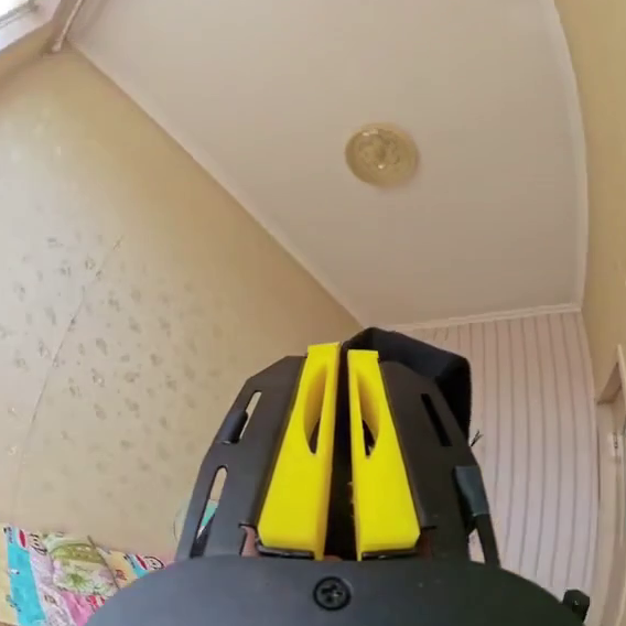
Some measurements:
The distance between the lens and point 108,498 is 5 feet.
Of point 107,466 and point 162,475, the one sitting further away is point 162,475.
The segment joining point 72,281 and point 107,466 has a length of 4 feet.
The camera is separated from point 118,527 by 5 feet.
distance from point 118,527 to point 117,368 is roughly 3 feet
